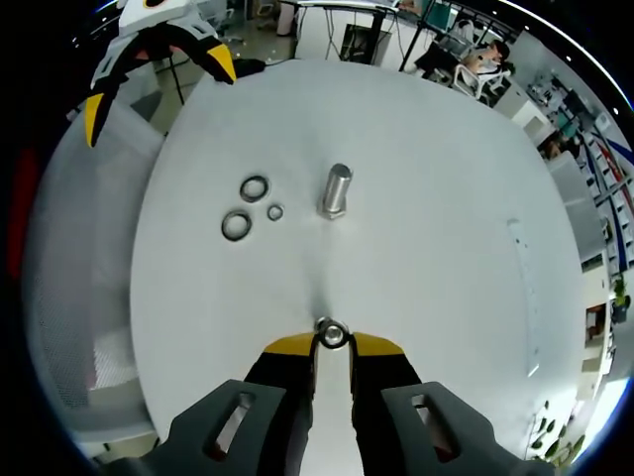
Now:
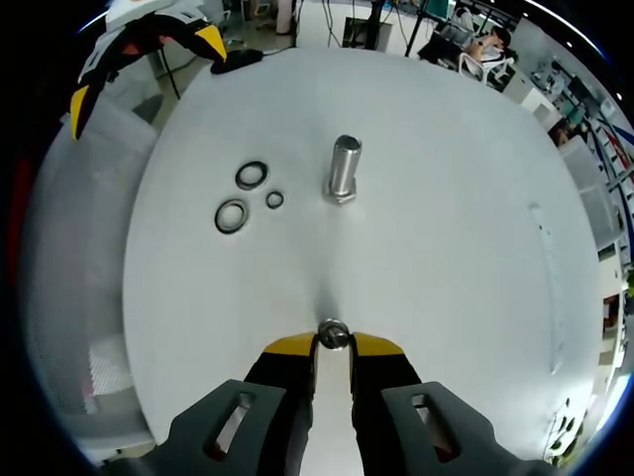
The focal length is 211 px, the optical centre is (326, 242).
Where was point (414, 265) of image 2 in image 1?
[396, 274]
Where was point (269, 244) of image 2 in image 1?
[270, 253]
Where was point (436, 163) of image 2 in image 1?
[421, 181]
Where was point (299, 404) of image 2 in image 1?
on the gripper
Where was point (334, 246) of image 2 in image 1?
[326, 256]
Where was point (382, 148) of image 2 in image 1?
[373, 167]
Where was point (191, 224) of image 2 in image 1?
[198, 231]
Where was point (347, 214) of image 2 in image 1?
[339, 228]
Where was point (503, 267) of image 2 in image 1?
[481, 277]
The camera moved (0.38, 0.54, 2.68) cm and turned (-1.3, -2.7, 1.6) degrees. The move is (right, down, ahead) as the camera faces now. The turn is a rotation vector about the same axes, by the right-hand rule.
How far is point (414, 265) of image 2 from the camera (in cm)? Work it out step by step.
In image 1: (396, 274)
Lens distortion: small
With the camera's turn undone = (396, 274) rotated by (1.3, 2.7, -1.6) degrees = (408, 267)
Shift in x = 408 - 414 = -6 px, too small to triangulate
Depth by eye ≈ 17.6 cm
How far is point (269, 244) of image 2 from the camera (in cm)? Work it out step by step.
In image 1: (270, 253)
Lens distortion: small
With the camera's turn undone = (270, 253) rotated by (1.3, 2.7, -1.6) degrees = (281, 250)
Shift in x = 281 - 269 = 12 px
Pixels from centre = 281 - 326 = -45 px
Depth = (focal length * move right - pixels from centre * move ahead) / shift = (211 * 0.38 - (-45) * 2.68) / 12 = (80.18 - (-120.6)) / 12 = 200.78 / 12 = 16.7 cm
